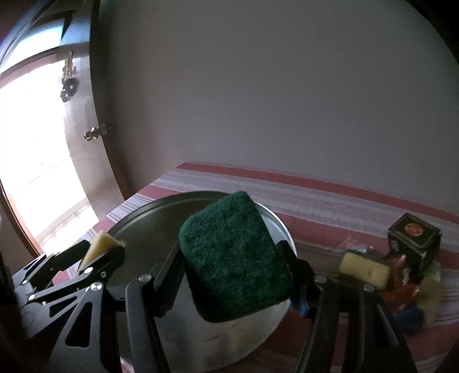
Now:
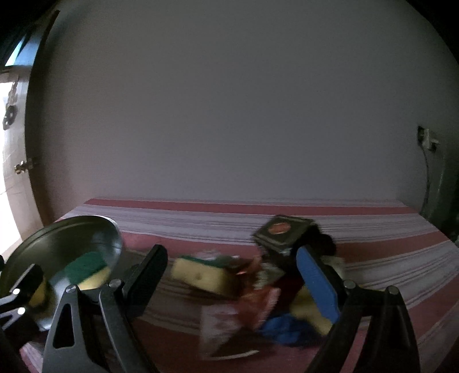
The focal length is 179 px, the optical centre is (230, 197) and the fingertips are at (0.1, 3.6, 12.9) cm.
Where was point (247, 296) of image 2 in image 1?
[397, 290]
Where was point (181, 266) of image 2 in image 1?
[351, 261]
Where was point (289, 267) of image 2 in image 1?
[414, 264]
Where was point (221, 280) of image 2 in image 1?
[387, 277]
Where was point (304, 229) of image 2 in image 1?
[434, 236]
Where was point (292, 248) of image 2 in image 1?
[427, 251]
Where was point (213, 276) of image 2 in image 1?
[381, 273]
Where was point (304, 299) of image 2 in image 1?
[423, 295]
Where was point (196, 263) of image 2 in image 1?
[366, 259]
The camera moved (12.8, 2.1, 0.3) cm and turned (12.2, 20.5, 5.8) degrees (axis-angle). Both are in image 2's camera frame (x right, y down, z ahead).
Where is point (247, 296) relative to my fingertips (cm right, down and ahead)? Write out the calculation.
Match in image 1: (397, 290)
Lens distortion: too large to triangulate
Depth ≈ 14.2 cm
Right of the camera ≈ 1.5 cm
Down from the camera ≈ 8.9 cm
From the fingertips = (right, down, depth) - fingertips = (1.5, 8.9, 14.2) - (0.1, 3.6, 12.9) = (1.4, 5.3, 1.3) cm
Is that point where the fingertips would close? no
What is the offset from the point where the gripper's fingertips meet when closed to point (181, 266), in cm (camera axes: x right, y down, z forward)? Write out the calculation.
Match in image 1: (351, 261)
Lens distortion: too large to triangulate
Depth ≈ 16.6 cm
Right of the camera ≈ -5.0 cm
Down from the camera ≈ 6.9 cm
From the fingertips = (right, down, depth) - fingertips = (-5.0, 6.9, 16.6) - (0.1, 3.6, 12.9) = (-5.1, 3.3, 3.7) cm
Is that point where the fingertips would close? no
